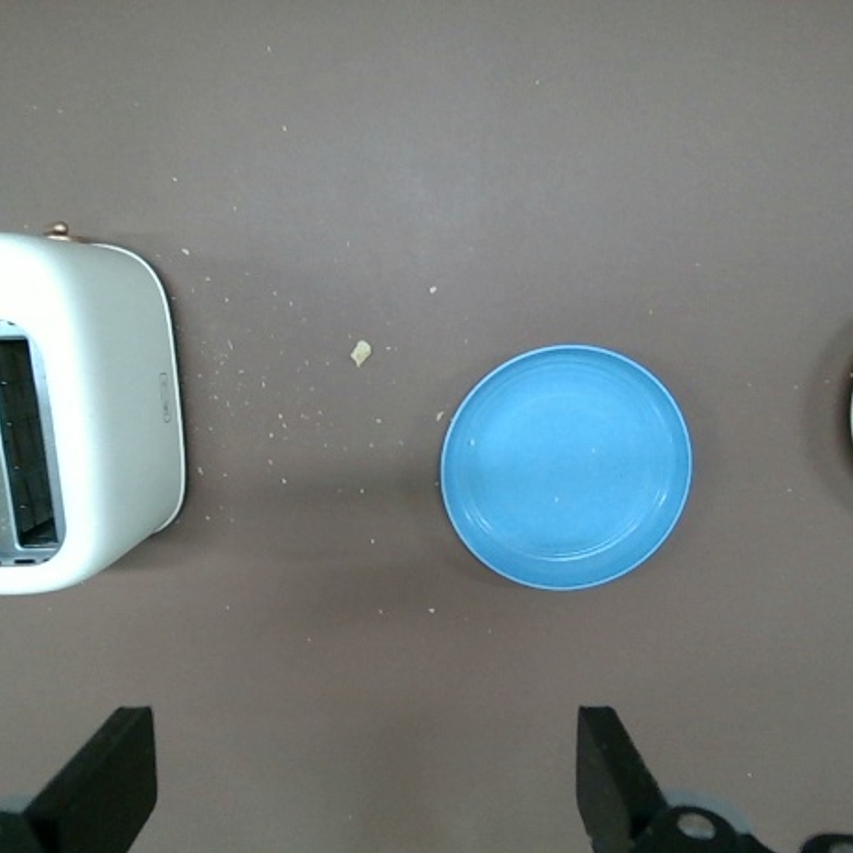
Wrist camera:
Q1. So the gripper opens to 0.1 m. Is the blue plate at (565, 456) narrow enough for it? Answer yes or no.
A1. no

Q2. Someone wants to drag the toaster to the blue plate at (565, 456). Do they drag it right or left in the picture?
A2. right

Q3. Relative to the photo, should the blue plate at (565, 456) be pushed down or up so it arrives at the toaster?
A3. up

